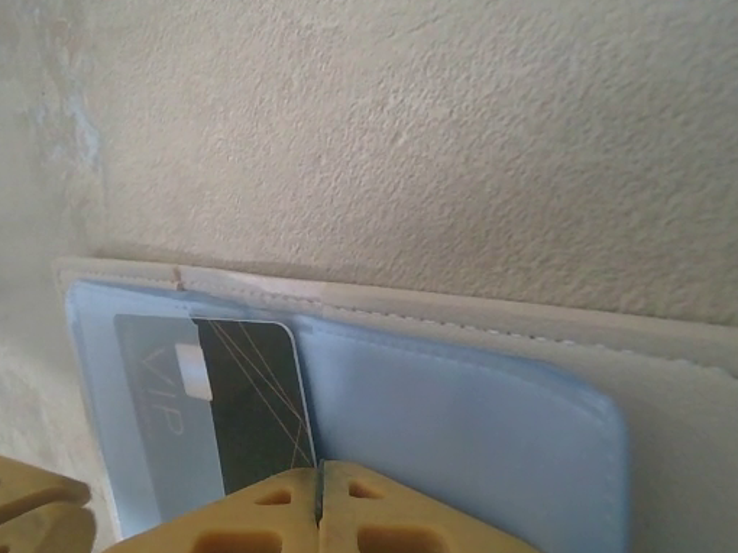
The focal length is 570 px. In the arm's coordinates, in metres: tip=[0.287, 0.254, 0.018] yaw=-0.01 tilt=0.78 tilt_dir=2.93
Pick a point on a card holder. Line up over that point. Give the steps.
Card holder: at (468, 436)
Spot straight below the gripper: (353, 472)
Offset right in the image ~ 0.024 m
Offset up in the image ~ 0.020 m
Image right, in the arm's axes = (cos(yaw), sin(yaw)) = (cos(-0.01), sin(-0.01)) = (1.000, -0.010)
Image up, in the arm's axes = (-sin(yaw), cos(yaw)) = (0.010, 1.000)
Move = offset right * image right + offset up * image up = 0.024 * (1.000, -0.010) + 0.020 * (0.010, 1.000) = (0.024, 0.020) m
Target = tip + move = (0.287, 0.254) + (0.024, 0.020) = (0.311, 0.274) m
Length of the move = sqrt(0.024**2 + 0.020**2) = 0.031 m
Lined up before moving (within 0.02 m)? 0.031 >= 0.02, so no
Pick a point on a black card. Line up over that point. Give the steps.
Black card: at (251, 393)
Spot straight below the gripper: (353, 472)
Offset right in the image ~ -0.018 m
Offset up in the image ~ 0.012 m
Image right, in the arm's axes = (cos(yaw), sin(yaw)) = (cos(-0.01), sin(-0.01)) = (1.000, -0.010)
Image up, in the arm's axes = (-sin(yaw), cos(yaw)) = (0.010, 1.000)
Move = offset right * image right + offset up * image up = -0.018 * (1.000, -0.010) + 0.012 * (0.010, 1.000) = (-0.018, 0.012) m
Target = tip + move = (0.287, 0.254) + (-0.018, 0.012) = (0.269, 0.266) m
Length of the move = sqrt((-0.018)**2 + 0.012**2) = 0.022 m
Lined up before moving (within 0.02 m)? 0.022 >= 0.02, so no
